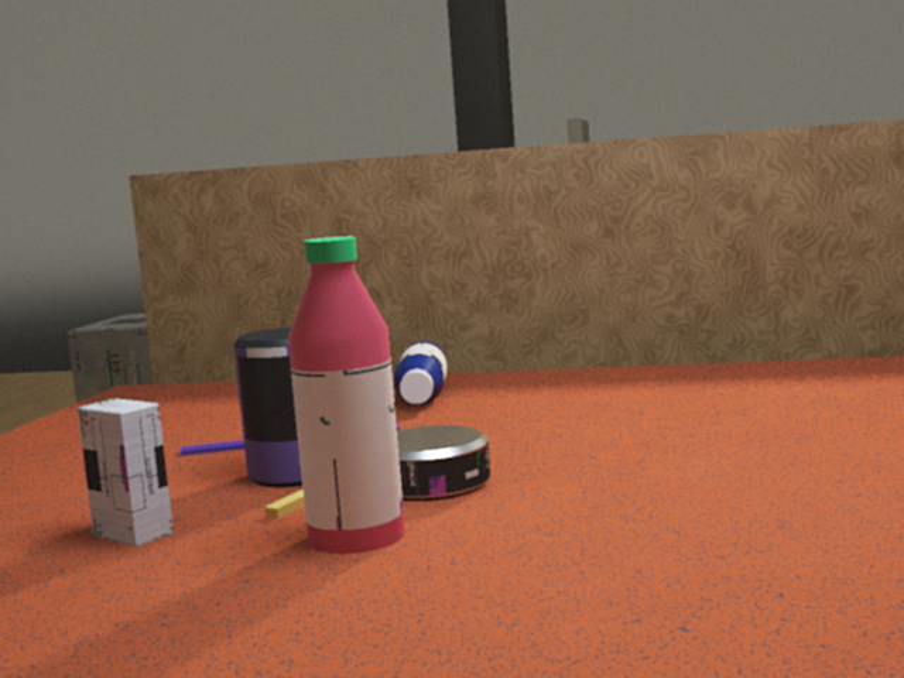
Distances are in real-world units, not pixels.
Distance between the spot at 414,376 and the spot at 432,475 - 11.4 inches
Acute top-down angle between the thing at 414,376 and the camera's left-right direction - 88 degrees
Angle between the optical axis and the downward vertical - 81 degrees
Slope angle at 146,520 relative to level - 90 degrees
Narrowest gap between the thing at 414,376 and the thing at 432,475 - 8.0 inches
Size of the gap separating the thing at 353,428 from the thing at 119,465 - 3.9 inches
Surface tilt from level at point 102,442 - 90 degrees
